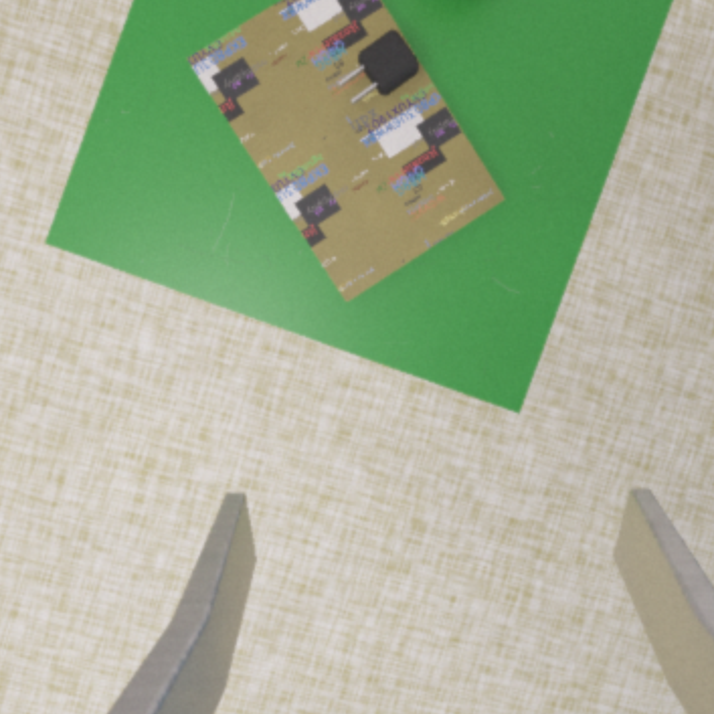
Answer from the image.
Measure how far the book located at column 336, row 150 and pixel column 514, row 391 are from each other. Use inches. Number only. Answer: 7.7
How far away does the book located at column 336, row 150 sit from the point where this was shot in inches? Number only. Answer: 13.5
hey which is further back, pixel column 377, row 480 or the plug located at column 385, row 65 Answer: pixel column 377, row 480
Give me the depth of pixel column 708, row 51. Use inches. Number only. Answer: 13.8
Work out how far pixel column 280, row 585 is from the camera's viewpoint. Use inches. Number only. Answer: 15.3
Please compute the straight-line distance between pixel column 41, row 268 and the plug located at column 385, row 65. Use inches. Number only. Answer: 9.7
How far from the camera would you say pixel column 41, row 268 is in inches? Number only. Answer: 14.3
